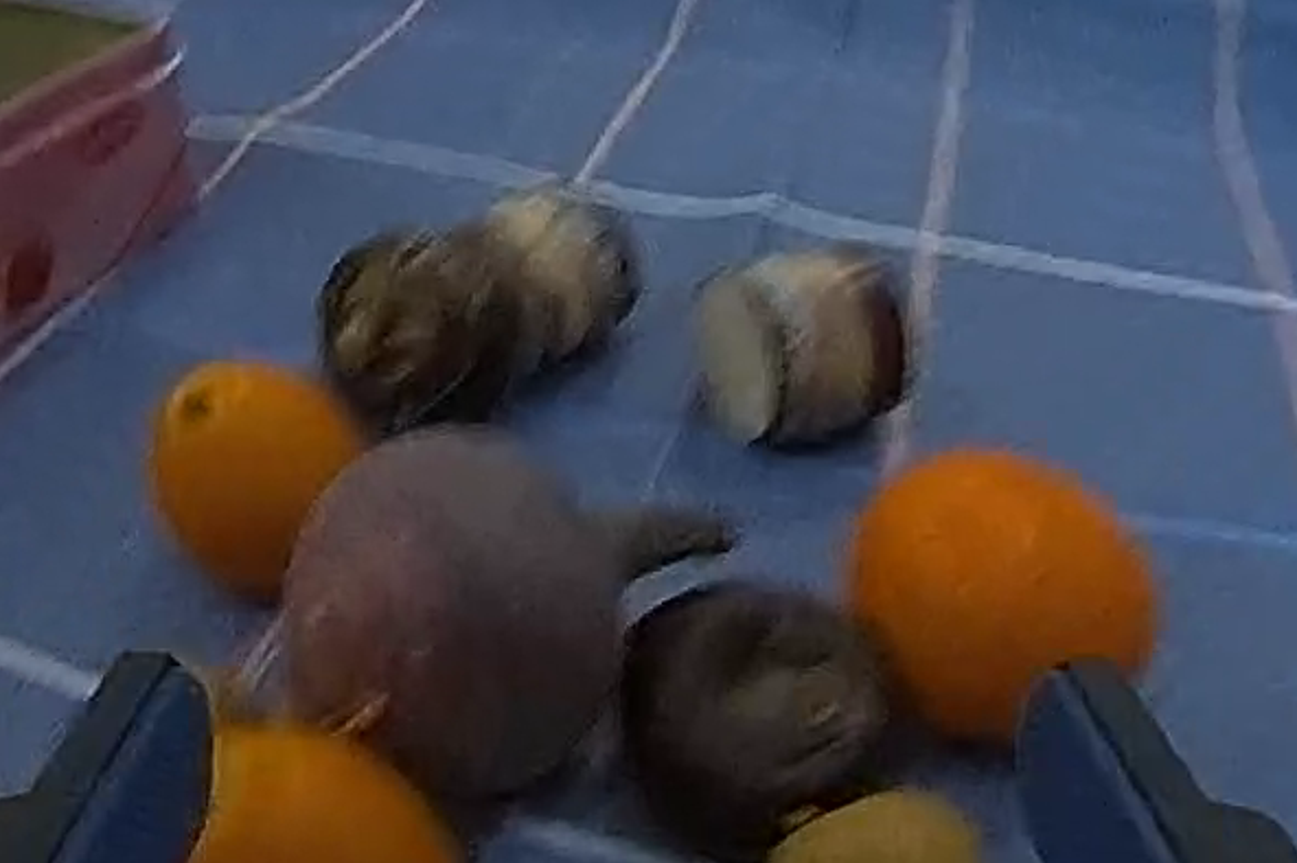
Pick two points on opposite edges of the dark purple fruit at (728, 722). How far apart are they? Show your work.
True size ~ 3.6 cm
Edge pixels: (637, 785), (861, 631)
Size in pixels = sqrt((861 - 637)**2 + (785 - 631)**2) = 272 px
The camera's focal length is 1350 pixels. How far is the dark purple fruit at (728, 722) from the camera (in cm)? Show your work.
Distance from the camera = focal length * true size / size in pixels = 1350 * 3.6 / 272 = 17.9 cm
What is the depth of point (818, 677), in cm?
17.2
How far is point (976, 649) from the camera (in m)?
0.174
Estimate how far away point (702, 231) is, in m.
0.318
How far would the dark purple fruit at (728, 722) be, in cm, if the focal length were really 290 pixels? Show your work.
Distance from the camera = focal length * true size / size in pixels = 290 * 3.6 / 272 = 3.8 cm
